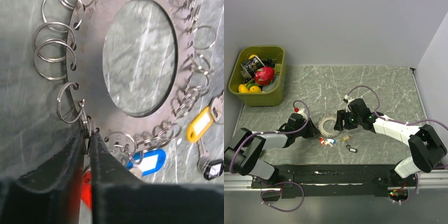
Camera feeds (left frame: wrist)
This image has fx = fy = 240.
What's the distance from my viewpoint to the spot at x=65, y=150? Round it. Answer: 11 cm
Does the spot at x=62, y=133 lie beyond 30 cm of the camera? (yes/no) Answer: no
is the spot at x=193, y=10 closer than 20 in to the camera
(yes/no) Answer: yes
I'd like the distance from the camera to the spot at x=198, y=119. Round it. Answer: 25 cm
